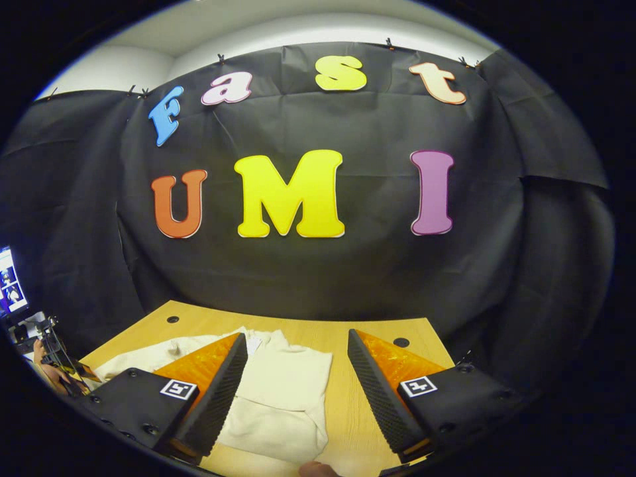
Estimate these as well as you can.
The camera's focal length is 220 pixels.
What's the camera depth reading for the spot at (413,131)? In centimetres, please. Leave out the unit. 59.6
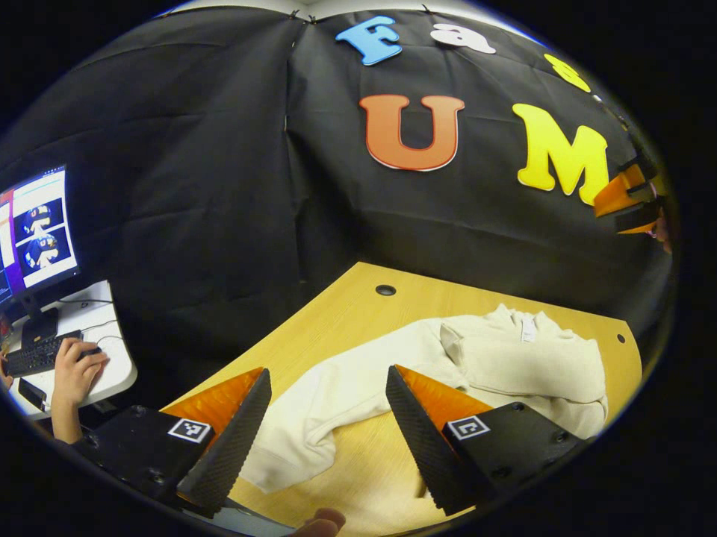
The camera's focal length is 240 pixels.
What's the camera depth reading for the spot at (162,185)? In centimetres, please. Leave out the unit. 48.2
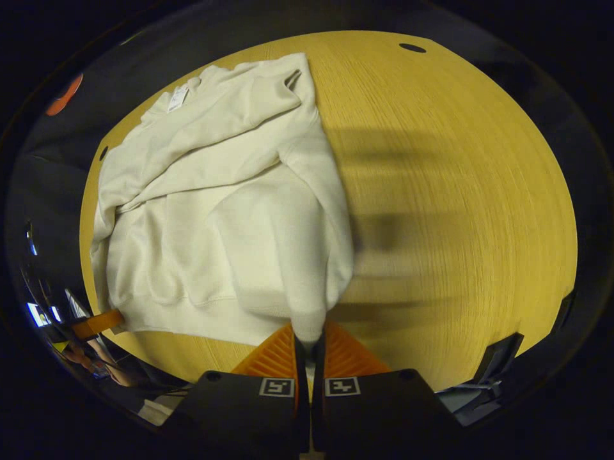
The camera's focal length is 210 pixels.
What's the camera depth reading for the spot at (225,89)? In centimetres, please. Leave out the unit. 21.7
